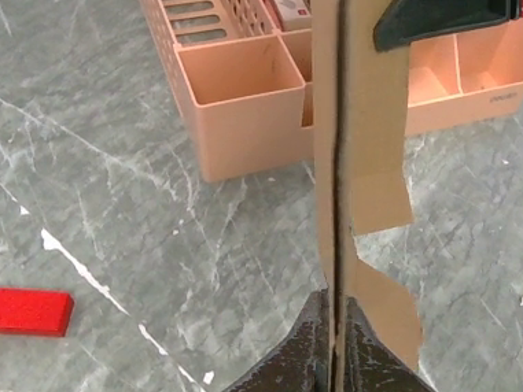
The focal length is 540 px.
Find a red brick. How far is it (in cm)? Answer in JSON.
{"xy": [22, 310], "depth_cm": 36.0}
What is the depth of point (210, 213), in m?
0.437
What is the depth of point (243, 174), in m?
0.461
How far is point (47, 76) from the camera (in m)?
0.490
